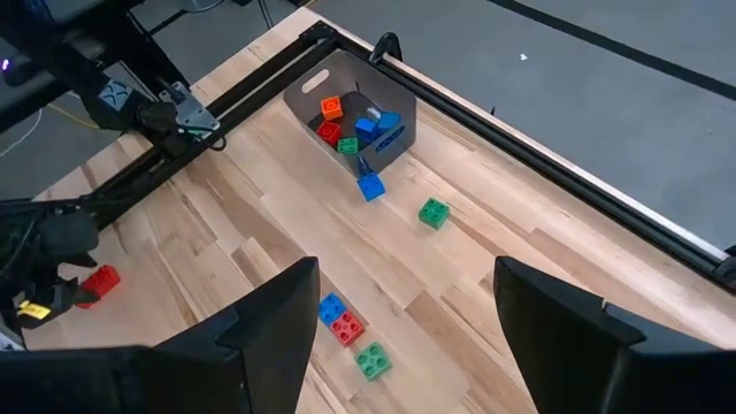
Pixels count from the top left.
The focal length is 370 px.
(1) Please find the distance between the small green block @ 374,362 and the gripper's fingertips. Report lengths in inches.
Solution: 14.6 in.
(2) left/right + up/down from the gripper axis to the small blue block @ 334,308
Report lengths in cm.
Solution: Left by 6.4 cm and down by 23.6 cm.
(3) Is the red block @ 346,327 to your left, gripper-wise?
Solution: Yep.
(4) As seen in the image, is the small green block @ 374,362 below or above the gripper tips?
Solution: Below.
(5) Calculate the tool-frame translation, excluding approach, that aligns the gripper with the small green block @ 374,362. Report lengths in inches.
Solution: Left by 0.5 in and down by 10.7 in.
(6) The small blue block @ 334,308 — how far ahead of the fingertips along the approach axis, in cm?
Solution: 31.1 cm.
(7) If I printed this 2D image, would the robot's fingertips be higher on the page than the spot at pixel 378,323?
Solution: Yep.
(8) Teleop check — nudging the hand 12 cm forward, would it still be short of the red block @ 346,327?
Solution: Yep.
